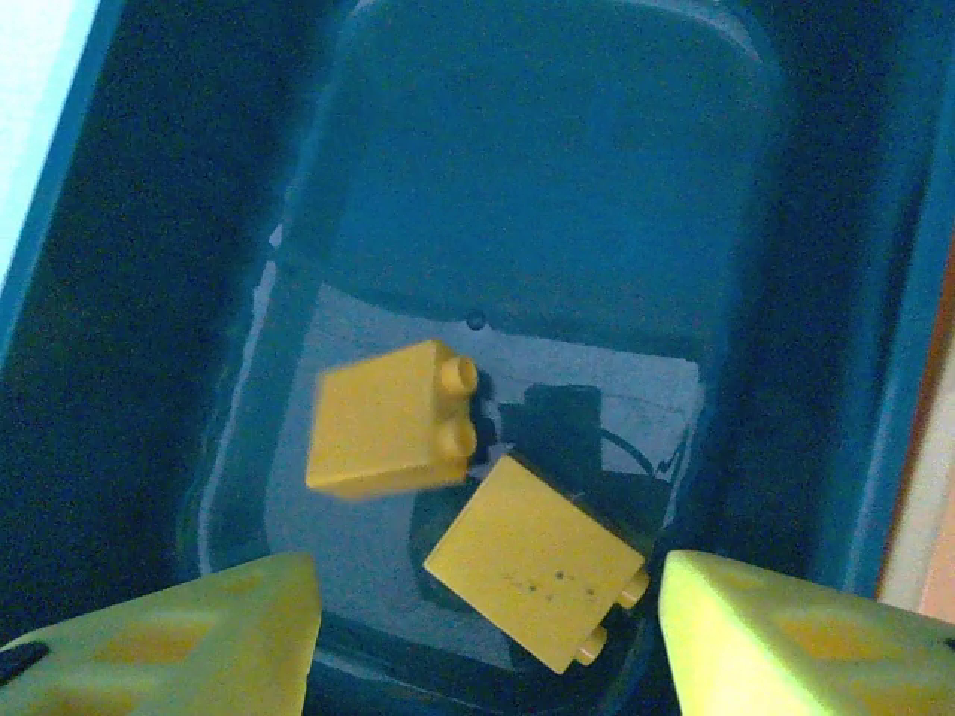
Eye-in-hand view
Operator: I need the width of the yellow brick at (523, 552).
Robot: About 3.7 cm
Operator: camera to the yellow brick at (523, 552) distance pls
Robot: About 12.8 cm
